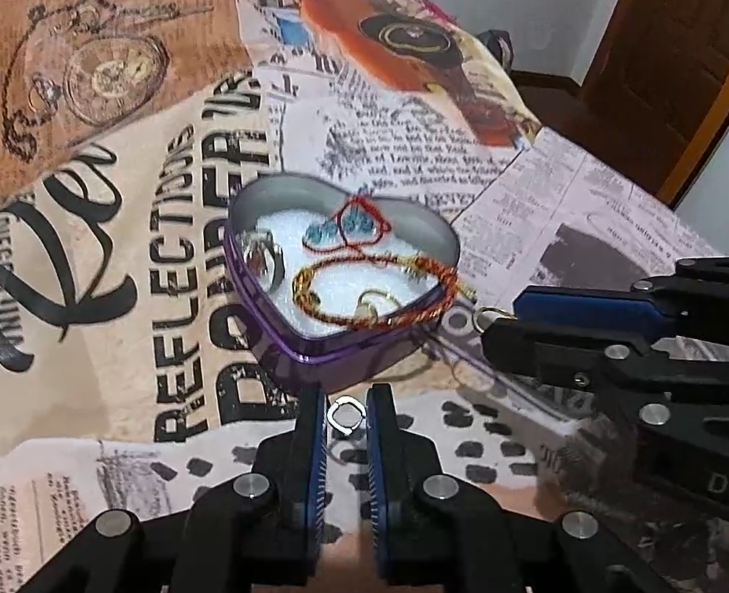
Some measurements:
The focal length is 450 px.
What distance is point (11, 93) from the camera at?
Roughly 35.3 centimetres.
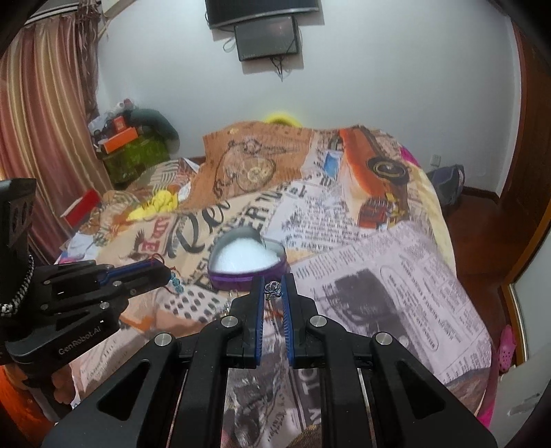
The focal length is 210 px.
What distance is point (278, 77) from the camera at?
Roughly 116.6 centimetres.
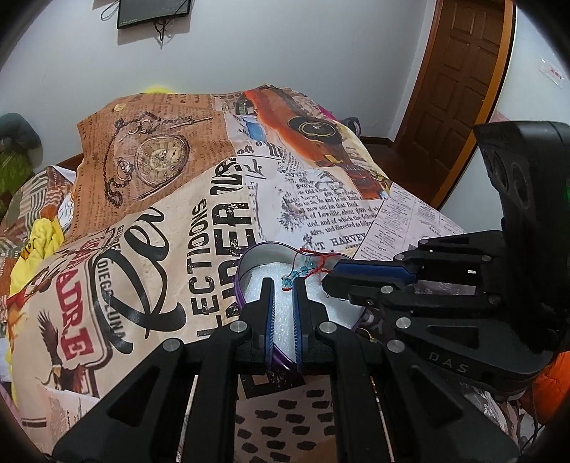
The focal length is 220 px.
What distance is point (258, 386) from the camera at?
Roughly 11.5 centimetres.
